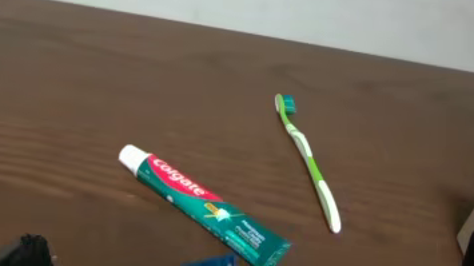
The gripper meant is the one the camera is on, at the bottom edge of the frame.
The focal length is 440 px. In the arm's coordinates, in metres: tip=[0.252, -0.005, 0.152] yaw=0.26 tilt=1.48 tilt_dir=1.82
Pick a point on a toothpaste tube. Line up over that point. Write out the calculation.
Toothpaste tube: at (261, 246)
Going straight down, the gripper lands: below the picture
Error right in the picture ≈ 0.038 m
Error up in the picture ≈ 0.135 m
Picture right, in the arm's axes = (cos(yaw), sin(yaw)) = (cos(0.26), sin(0.26)) = (0.966, 0.257)
Picture up, in the arm's axes = (-sin(yaw), cos(yaw)) = (-0.257, 0.966)
Move = error right × picture right + error up × picture up = 0.038 × (0.966, 0.257) + 0.135 × (-0.257, 0.966) = (0.002, 0.140) m
Goal = tip + move = (0.252, -0.005) + (0.002, 0.140) = (0.254, 0.135) m
Length of the move = √(0.002² + 0.140²) = 0.140 m
Already lined up (within 0.02 m)? 0.140 ≥ 0.02, so no
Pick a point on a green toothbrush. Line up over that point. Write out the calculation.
Green toothbrush: at (285, 102)
Going straight down, the gripper lands: below the picture
Error right in the picture ≈ 0.066 m
Error up in the picture ≈ 0.322 m
Picture right, in the arm's axes = (cos(yaw), sin(yaw)) = (cos(0.26), sin(0.26)) = (0.966, 0.257)
Picture up, in the arm's axes = (-sin(yaw), cos(yaw)) = (-0.257, 0.966)
Move = error right × picture right + error up × picture up = 0.066 × (0.966, 0.257) + 0.322 × (-0.257, 0.966) = (-0.019, 0.328) m
Goal = tip + move = (0.252, -0.005) + (-0.019, 0.328) = (0.233, 0.323) m
Length of the move = √((-0.019)² + 0.328²) = 0.329 m
Already lined up (within 0.02 m)? 0.329 ≥ 0.02, so no
